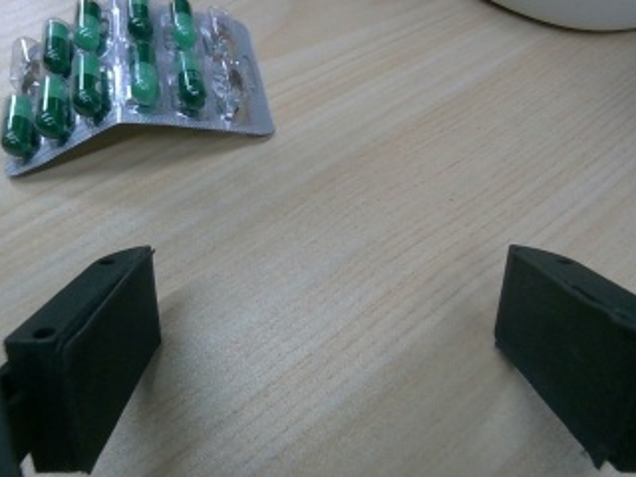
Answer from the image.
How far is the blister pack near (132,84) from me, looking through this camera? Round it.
The blister pack near (132,84) sits about 11 centimeters away.
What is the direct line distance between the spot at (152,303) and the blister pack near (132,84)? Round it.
My estimate is 7 centimeters.
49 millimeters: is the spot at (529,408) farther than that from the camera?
yes
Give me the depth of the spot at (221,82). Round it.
About 13 centimeters from the camera.
